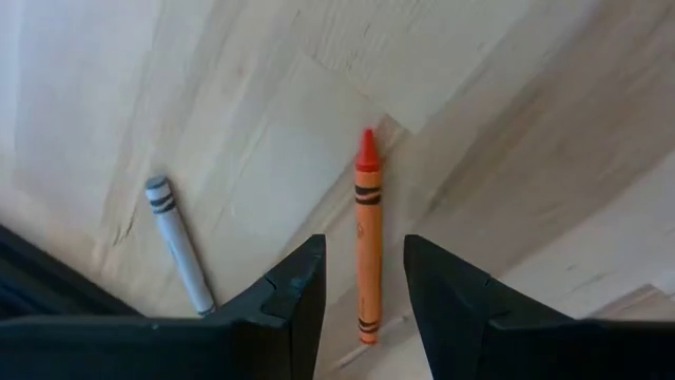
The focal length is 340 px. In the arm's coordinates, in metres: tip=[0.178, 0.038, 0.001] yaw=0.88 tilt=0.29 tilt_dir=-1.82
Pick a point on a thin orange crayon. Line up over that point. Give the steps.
Thin orange crayon: pixel (365, 235)
Spot straight below the gripper: (375, 237)
Offset right in the picture ≈ -0.004 m
Offset up in the picture ≈ 0.000 m
Picture right, in the arm's axes = (cos(yaw), sin(yaw)) = (cos(0.88), sin(0.88)) = (0.637, 0.771)
Picture up, in the arm's axes = (-sin(yaw), cos(yaw)) = (-0.771, 0.637)
Move = offset right * picture right + offset up * picture up = -0.004 * (0.637, 0.771) + 0.000 * (-0.771, 0.637) = (-0.003, -0.003) m
Target = tip + move = (0.178, 0.038) + (-0.003, -0.003) = (0.175, 0.035) m
Distance to move = sqrt((-0.003)^2 + (-0.003)^2) = 0.004 m
Already lined up (within 0.02 m)? 0.004 < 0.02, so yes
